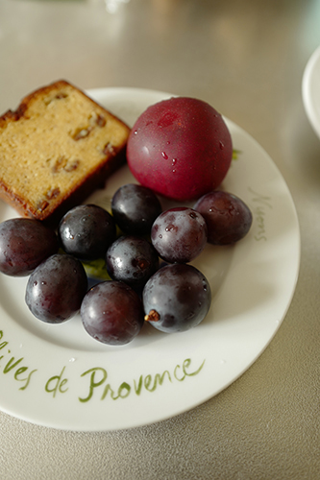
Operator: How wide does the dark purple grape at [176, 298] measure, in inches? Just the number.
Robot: 1.0
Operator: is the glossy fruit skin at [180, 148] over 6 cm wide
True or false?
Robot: false
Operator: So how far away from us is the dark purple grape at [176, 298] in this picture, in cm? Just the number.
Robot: 18.5
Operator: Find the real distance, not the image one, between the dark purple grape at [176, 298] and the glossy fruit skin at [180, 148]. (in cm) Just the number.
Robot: 6.7
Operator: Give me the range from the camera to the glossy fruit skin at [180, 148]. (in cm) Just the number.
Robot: 21.0
